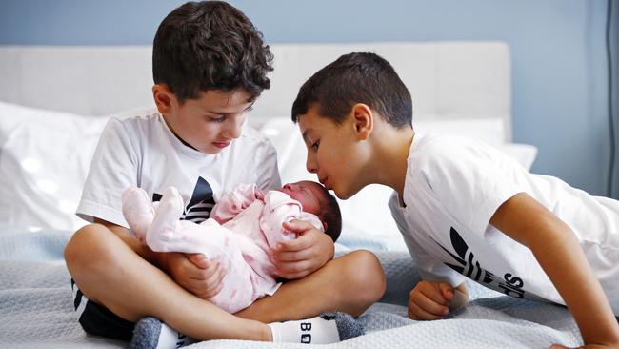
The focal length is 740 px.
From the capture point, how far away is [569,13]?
2496mm

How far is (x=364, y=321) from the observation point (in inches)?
48.3

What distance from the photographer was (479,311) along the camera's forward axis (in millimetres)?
1291

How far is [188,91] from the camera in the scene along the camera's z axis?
1246mm

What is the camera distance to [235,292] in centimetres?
114

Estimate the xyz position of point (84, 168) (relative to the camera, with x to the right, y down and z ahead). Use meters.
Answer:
(-0.64, -0.02, 2.11)

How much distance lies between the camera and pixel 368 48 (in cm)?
245

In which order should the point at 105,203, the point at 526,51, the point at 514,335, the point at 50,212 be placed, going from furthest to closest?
the point at 526,51
the point at 50,212
the point at 105,203
the point at 514,335

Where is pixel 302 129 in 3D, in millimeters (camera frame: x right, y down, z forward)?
(-13, -82, 1345)

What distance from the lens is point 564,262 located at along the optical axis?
1.00 meters

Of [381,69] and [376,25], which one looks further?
[376,25]

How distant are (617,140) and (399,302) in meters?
1.41

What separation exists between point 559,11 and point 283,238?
1.71 m

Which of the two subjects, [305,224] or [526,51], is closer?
[305,224]

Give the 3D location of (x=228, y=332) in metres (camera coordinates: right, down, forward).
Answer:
(-0.12, 0.23, 1.07)

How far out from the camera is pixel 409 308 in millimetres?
1301

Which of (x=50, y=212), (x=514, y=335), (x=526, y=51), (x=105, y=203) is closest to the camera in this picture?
(x=514, y=335)

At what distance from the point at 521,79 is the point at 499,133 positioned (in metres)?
0.32

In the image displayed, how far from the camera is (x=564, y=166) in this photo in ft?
8.36

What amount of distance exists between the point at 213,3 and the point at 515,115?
5.07 feet

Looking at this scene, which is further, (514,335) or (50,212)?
(50,212)

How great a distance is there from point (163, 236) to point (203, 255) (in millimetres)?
75

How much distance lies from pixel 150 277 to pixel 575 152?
1.89m
